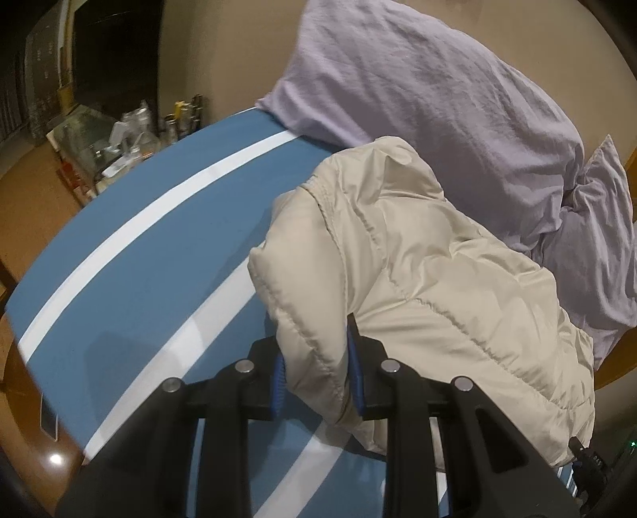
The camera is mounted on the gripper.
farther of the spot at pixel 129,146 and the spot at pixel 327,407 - The spot at pixel 129,146.
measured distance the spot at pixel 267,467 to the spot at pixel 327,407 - 79 millimetres.
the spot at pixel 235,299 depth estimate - 201 millimetres.
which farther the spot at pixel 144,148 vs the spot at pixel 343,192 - The spot at pixel 144,148.
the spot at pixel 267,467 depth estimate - 115 millimetres.
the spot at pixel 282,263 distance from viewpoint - 96 millimetres.
